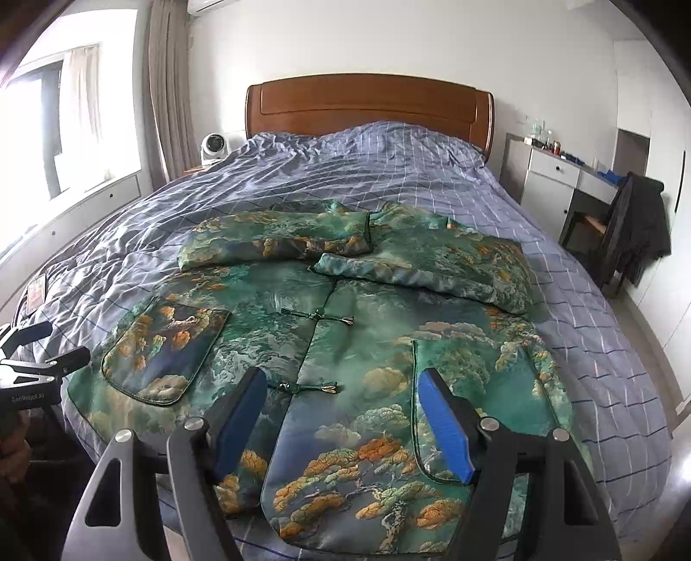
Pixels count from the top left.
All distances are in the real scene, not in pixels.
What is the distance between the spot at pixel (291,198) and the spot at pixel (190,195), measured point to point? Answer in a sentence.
The actual distance between the spot at pixel (291,198) and the spot at pixel (190,195) is close to 43.8 cm.
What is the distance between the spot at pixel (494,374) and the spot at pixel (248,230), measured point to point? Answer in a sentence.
The actual distance between the spot at pixel (494,374) and the spot at pixel (248,230) is close to 43.3 cm.
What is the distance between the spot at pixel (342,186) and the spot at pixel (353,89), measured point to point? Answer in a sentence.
The actual distance between the spot at pixel (342,186) and the spot at pixel (353,89) is close to 125.7 cm.
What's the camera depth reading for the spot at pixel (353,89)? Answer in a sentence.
Seen from the camera, the spot at pixel (353,89) lies at a depth of 141.0 cm.
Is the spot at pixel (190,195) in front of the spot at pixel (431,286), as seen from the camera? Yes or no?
No
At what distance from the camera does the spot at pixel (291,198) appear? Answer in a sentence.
From the lens, the spot at pixel (291,198) is about 66.5 cm away.
